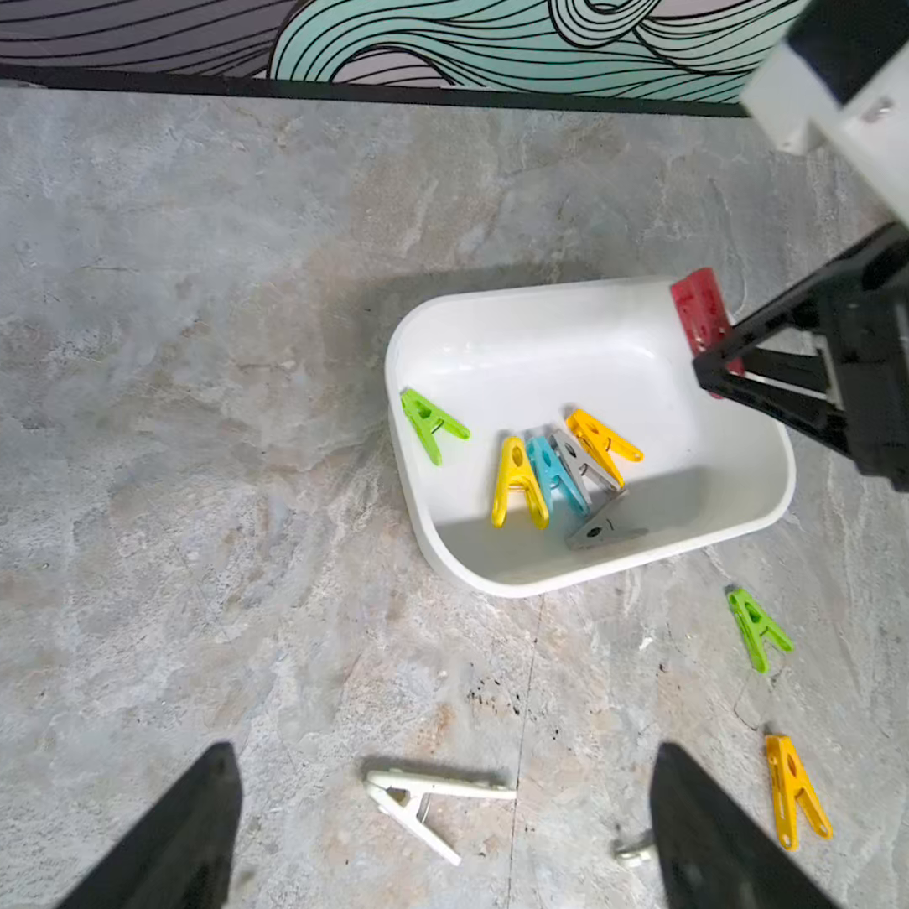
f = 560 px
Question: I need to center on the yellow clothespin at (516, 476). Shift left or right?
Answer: right

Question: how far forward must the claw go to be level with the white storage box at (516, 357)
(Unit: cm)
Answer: 31.4

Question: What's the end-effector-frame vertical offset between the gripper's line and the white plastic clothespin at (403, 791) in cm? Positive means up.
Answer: -19.5

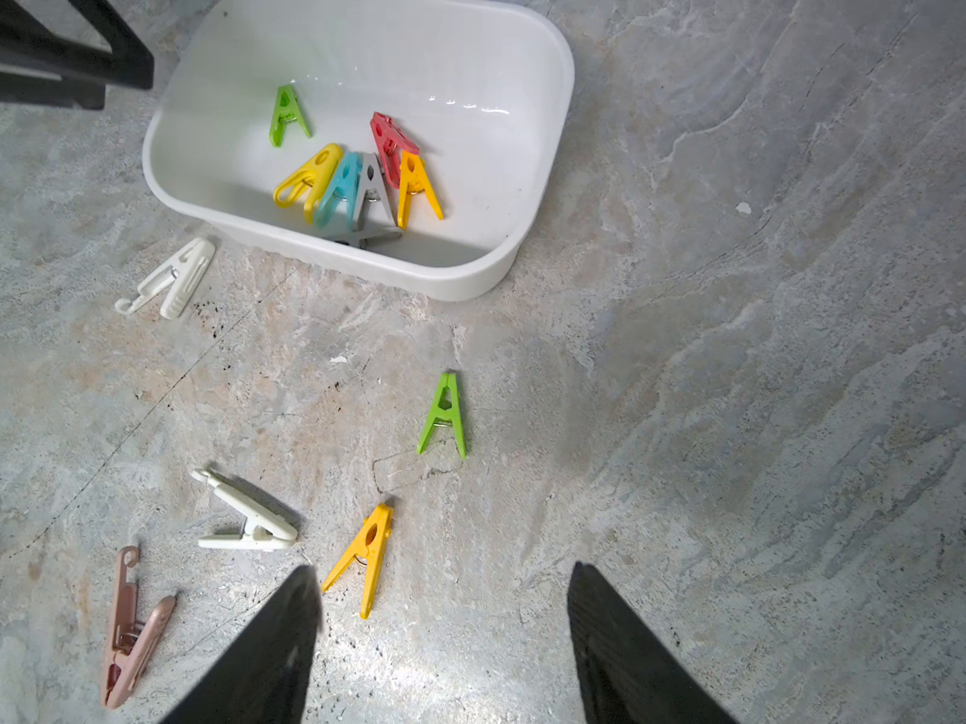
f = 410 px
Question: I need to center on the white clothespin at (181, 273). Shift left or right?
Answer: left

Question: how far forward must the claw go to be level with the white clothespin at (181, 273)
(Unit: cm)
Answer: 23.0

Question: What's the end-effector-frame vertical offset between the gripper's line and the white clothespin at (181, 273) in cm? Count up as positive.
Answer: 0.6

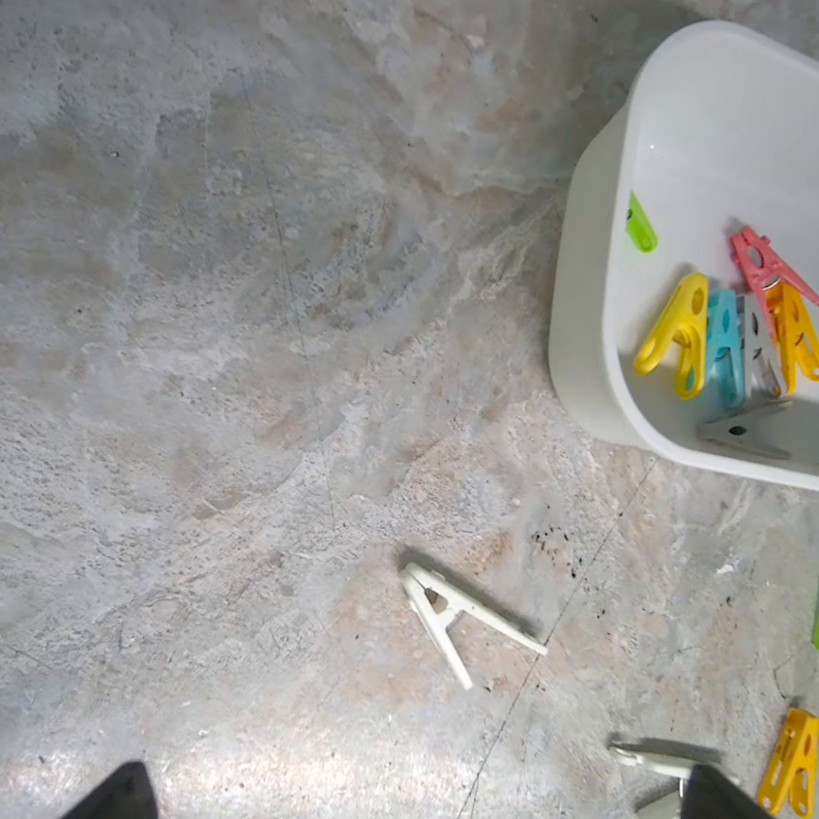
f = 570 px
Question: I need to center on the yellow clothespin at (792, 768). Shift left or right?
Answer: right

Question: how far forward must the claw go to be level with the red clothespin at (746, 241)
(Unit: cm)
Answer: 25.0

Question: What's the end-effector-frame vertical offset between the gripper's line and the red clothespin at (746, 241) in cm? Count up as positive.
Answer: 5.0

